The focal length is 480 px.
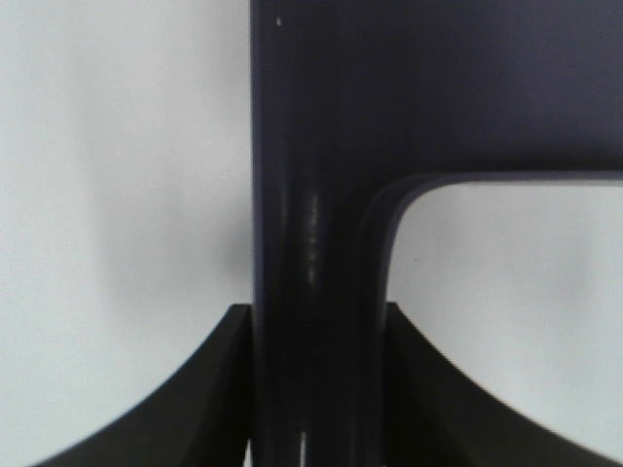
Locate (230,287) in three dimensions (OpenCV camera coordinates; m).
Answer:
(-0.028, 0.027, 0.170)

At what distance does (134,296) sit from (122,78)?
7.4 centimetres

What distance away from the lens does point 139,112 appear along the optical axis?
0.15m

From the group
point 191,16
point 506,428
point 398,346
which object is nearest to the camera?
point 506,428

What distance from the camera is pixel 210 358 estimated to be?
9.0 centimetres

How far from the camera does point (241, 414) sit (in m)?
0.10

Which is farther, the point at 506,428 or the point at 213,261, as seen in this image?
the point at 213,261

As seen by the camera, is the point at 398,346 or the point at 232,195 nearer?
the point at 398,346

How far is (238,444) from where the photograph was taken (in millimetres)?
97

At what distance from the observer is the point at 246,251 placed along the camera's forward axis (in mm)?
168

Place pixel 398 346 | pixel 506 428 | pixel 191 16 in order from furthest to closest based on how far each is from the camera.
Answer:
pixel 191 16
pixel 398 346
pixel 506 428

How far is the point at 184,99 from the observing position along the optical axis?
155 millimetres

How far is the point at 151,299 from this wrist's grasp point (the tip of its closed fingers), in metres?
0.07

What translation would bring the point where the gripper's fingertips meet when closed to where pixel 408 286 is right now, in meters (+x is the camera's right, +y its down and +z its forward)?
(0.036, -0.005, 0.052)

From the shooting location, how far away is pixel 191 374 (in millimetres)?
85

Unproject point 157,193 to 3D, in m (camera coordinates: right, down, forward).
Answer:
(-0.051, -0.006, 0.161)

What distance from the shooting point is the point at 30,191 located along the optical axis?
16.0cm

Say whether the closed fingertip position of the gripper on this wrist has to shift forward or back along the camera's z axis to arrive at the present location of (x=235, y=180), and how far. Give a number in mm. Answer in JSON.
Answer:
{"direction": "forward", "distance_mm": 41}

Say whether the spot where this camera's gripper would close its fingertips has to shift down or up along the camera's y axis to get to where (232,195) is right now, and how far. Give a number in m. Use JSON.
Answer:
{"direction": "up", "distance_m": 0.038}

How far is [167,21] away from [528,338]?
16.5cm

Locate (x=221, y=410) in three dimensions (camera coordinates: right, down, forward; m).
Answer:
(-0.014, 0.032, 0.079)

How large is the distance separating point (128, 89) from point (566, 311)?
0.17 metres

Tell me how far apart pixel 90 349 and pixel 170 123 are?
87 mm

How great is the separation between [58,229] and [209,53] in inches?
3.07

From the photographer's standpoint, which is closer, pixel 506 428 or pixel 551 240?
pixel 506 428

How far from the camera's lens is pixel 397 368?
0.09 metres

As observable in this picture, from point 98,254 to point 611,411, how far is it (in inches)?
7.81
